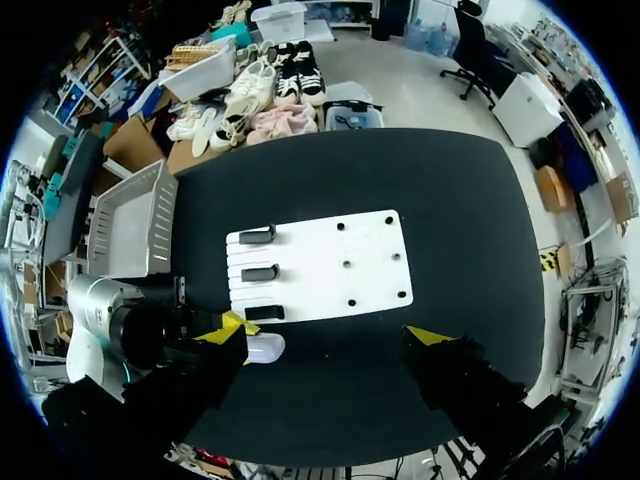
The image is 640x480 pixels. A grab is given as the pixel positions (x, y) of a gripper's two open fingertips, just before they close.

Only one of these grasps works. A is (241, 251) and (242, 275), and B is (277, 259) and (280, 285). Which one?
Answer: B

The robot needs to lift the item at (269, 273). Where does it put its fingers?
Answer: [[263, 262], [266, 287]]

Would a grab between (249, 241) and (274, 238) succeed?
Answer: No

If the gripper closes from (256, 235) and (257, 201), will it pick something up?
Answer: No

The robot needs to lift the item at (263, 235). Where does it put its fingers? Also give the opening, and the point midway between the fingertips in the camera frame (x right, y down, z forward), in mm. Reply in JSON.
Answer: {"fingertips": [[260, 227], [262, 251]], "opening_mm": 42, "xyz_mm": [-103, -20, 336]}

